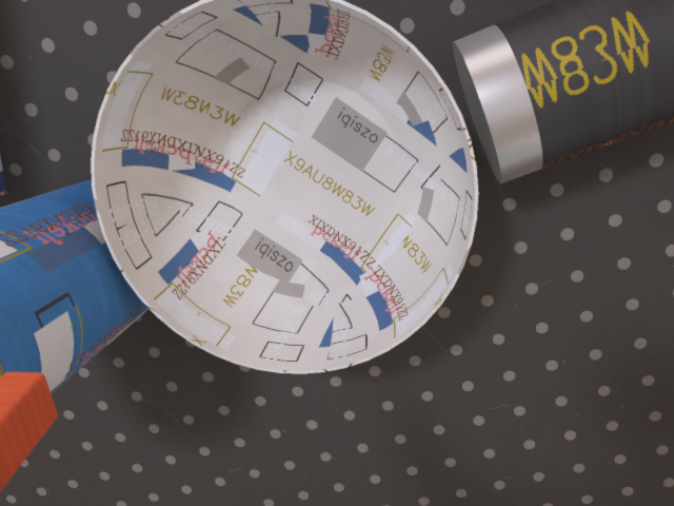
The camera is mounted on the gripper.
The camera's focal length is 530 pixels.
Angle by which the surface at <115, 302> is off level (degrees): 90
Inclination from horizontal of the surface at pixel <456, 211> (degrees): 73
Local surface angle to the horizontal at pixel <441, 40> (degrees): 0
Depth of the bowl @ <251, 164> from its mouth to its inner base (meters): 0.056
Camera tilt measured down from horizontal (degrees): 70
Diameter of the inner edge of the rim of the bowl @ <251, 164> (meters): 0.132
